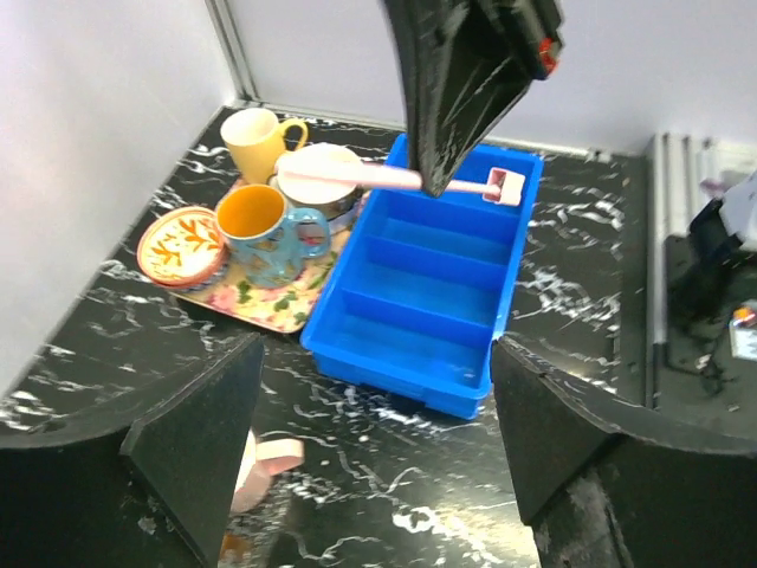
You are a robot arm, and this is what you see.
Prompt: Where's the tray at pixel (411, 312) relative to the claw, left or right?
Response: right

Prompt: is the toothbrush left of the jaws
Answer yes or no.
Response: Yes.

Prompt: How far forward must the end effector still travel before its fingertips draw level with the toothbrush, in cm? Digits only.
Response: 12

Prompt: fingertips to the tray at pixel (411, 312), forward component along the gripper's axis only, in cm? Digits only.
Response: 24

